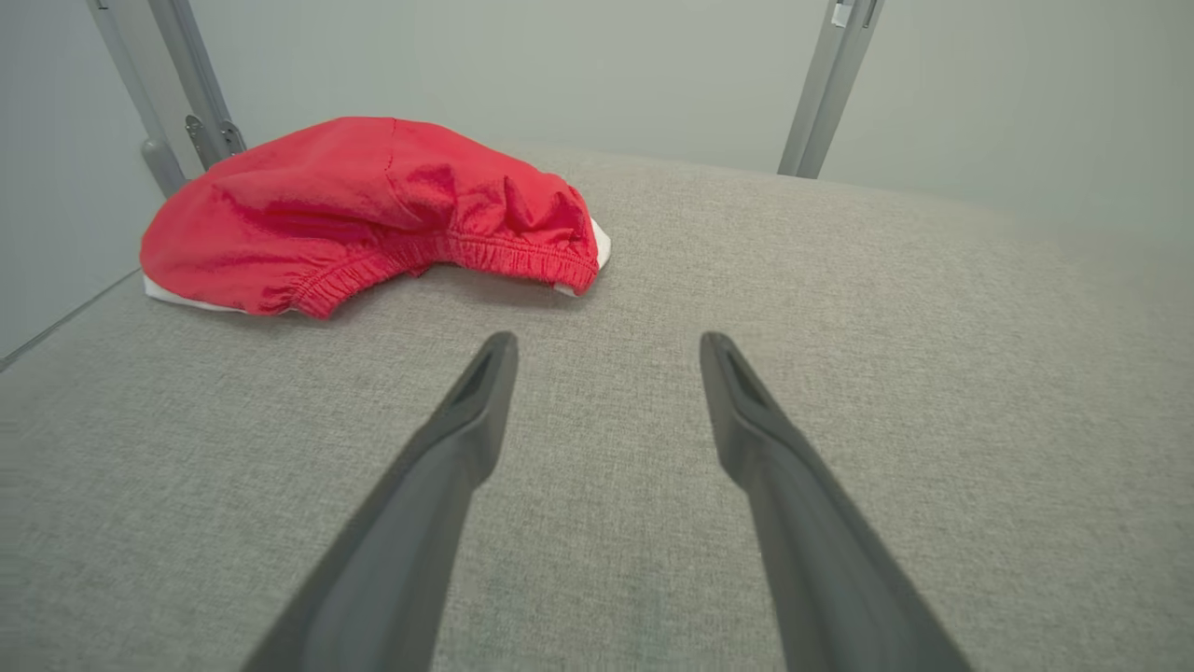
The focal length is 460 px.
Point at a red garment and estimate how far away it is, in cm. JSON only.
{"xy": [367, 199], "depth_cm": 21.7}
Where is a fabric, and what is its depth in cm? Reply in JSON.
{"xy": [964, 339], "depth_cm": 24.1}
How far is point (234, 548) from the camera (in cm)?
15.3
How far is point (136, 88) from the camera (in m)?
0.649
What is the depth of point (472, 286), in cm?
25.3
